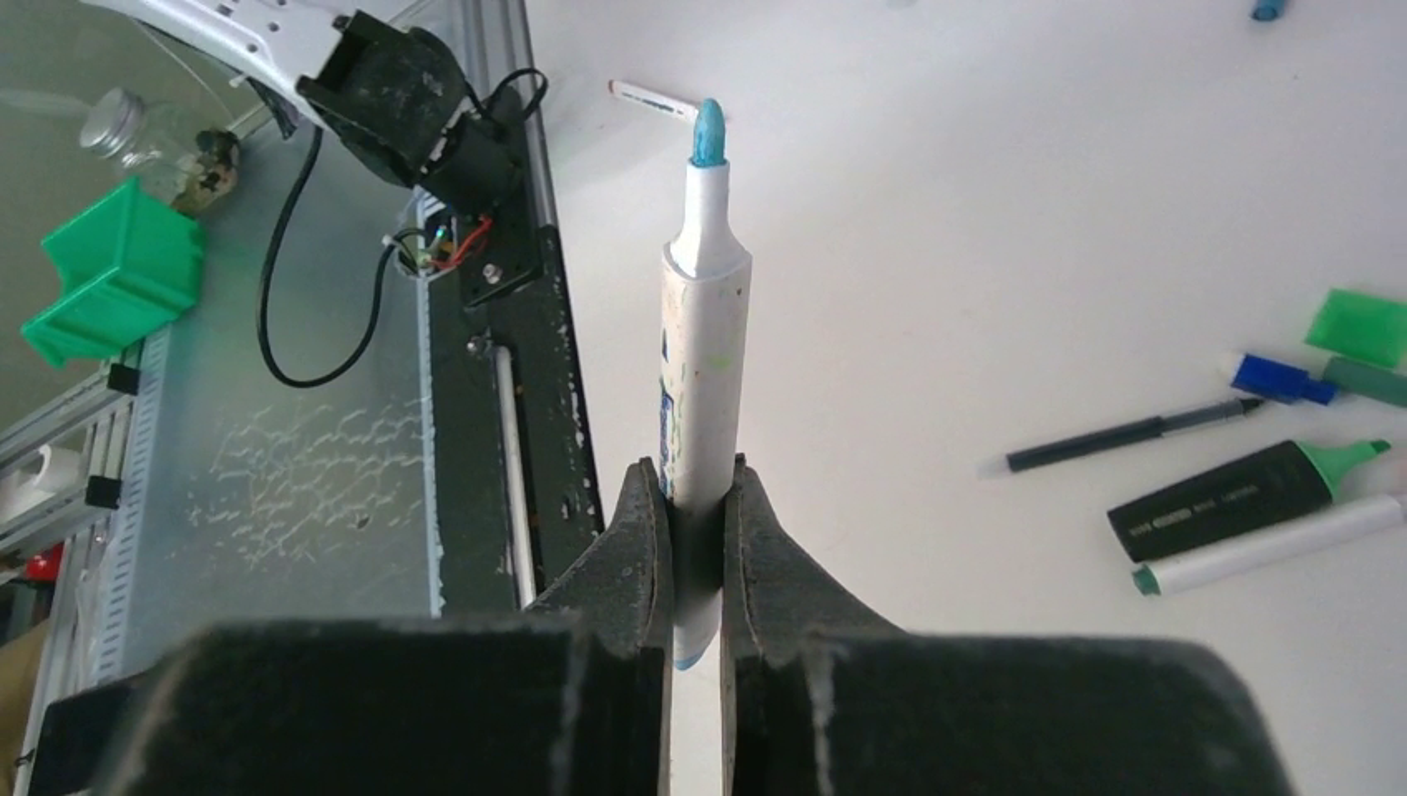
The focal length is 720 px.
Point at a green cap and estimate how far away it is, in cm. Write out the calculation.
Pixel: (1361, 322)
Edge pixels: (1352, 356), (1370, 296)
Apparent size = √((1370 - 1352)² + (356 - 296)²) = 63 px
Physical size ≈ 2.6 cm
Depth = focal length · physical size / apparent size = 720 · 2.6 / 63 = 29.7 cm
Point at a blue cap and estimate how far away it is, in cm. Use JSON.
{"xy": [1273, 380], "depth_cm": 29.0}
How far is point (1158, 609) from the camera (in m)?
0.290
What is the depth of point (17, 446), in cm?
75.9
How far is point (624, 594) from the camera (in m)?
0.083
